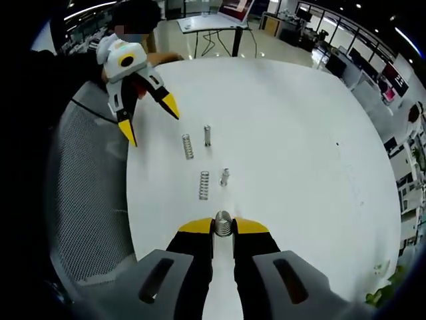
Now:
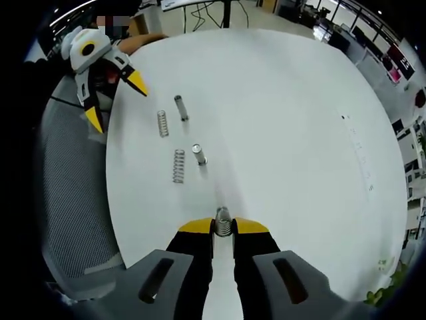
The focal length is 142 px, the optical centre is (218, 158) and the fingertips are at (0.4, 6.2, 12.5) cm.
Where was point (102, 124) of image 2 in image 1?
[134, 138]
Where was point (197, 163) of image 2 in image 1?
[221, 183]
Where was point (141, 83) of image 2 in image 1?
[175, 107]
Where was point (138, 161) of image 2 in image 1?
[163, 178]
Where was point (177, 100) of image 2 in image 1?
[206, 129]
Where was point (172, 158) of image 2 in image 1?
[198, 178]
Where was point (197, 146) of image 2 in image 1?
[228, 170]
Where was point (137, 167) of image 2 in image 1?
[162, 184]
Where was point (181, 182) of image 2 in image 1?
[206, 199]
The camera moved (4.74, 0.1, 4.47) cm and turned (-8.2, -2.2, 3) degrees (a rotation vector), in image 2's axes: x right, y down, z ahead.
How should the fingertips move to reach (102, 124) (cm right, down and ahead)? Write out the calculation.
Match in image 1: (134, 138)
Lens distortion: too large to triangulate
Depth: about 16.4 cm
Right of the camera: about -18.5 cm
Down from the camera: about -5.4 cm
Offset = (right, down, depth) - fingertips = (-18.5, -5.4, 16.4) - (0.4, 6.2, 12.5) = (-18.9, -11.6, 3.9) cm
Between the fingers? no
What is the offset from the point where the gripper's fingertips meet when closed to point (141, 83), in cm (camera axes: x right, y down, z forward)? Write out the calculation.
Match in image 1: (175, 107)
Lens distortion: too large to triangulate
Depth: about 17.6 cm
Right of the camera: about -12.2 cm
Down from the camera: about -11.8 cm
Offset = (right, down, depth) - fingertips = (-12.2, -11.8, 17.6) - (0.4, 6.2, 12.5) = (-12.6, -18.0, 5.1) cm
Between the fingers? no
